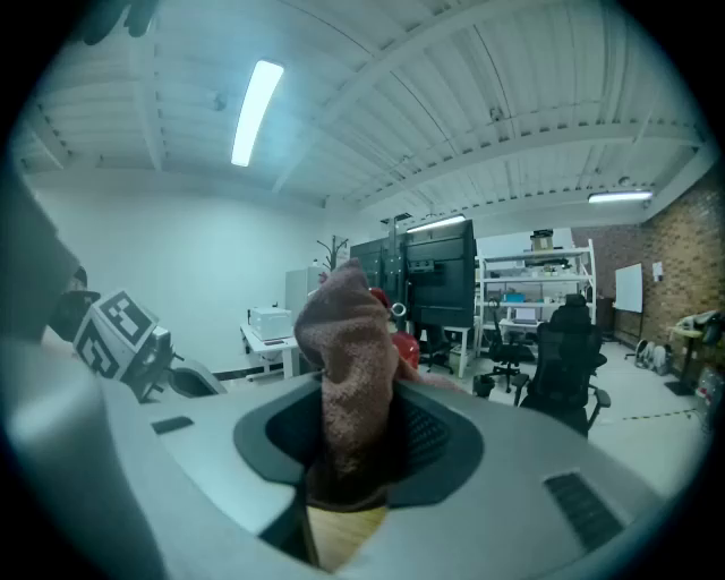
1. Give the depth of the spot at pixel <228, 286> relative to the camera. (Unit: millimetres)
1850 millimetres.
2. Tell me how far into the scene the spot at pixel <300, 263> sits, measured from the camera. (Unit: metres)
2.53 metres.
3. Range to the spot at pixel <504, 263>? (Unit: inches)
108 inches.
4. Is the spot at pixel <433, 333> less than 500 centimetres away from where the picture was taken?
Yes.
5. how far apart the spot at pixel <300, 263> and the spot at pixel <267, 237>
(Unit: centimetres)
62 centimetres.
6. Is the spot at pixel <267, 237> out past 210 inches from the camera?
No.
